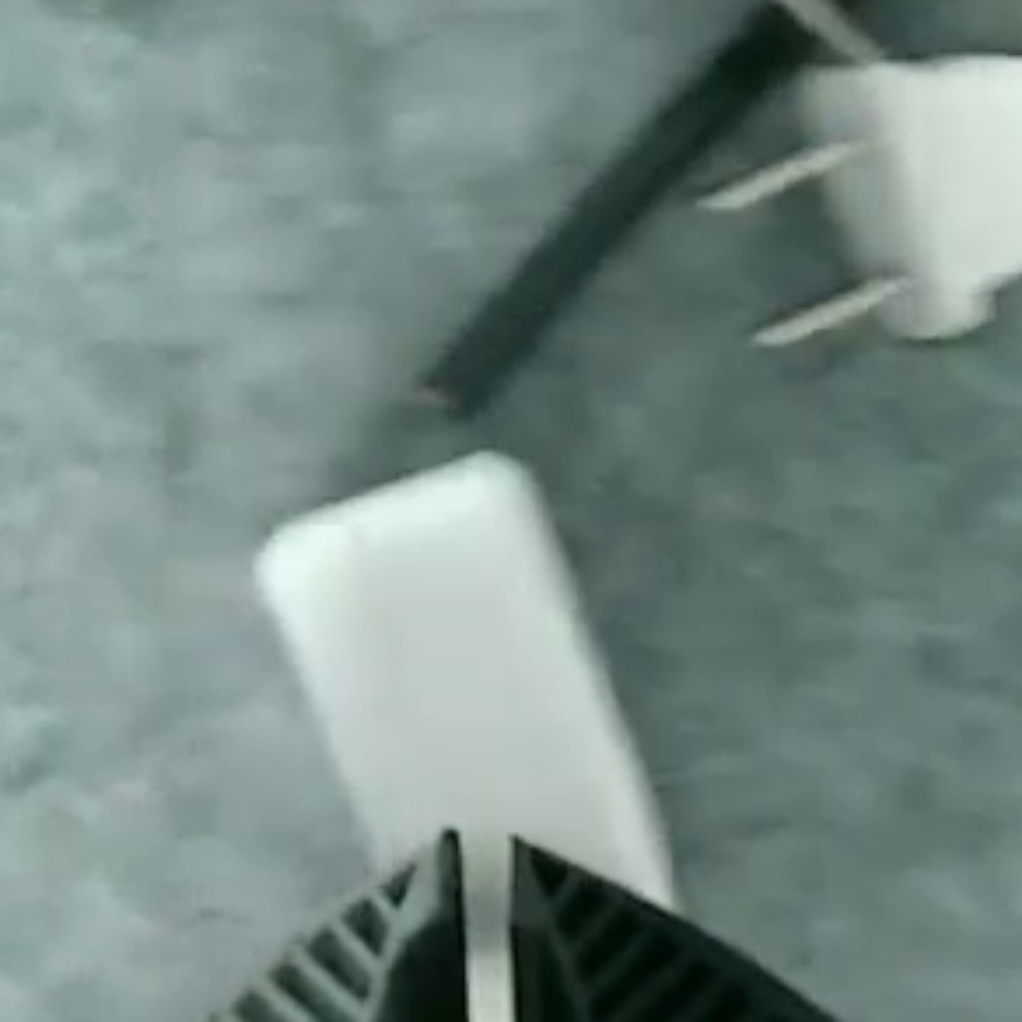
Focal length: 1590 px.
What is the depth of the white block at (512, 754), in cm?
13.6
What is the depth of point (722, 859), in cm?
14.2
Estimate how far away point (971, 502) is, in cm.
13.5
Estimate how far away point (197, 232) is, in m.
0.129
